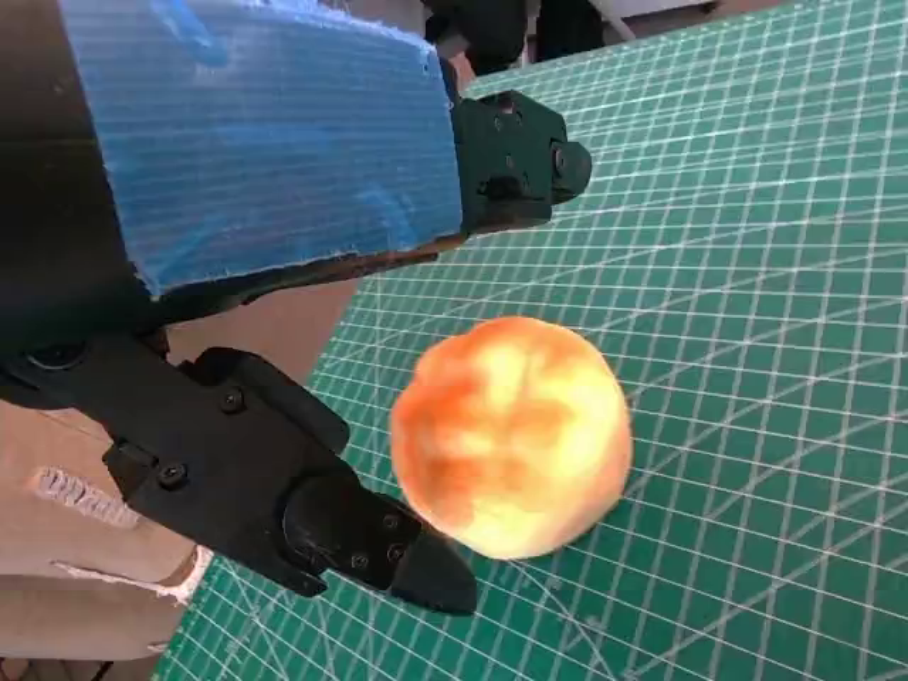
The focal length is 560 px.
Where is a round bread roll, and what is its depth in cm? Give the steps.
Position in the image: (512, 424)
Endpoints: (405, 492), (617, 386)
Apparent span = sqrt((617 - 405)^2 + (492 - 386)^2) = 237 px
Actual span ≈ 7.1 cm
Distance from the camera = focal length * actual span / apparent span = 560 * 7.1 / 237 = 16.8 cm
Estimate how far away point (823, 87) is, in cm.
21.4
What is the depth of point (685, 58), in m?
0.262
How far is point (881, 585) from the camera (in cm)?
13.2
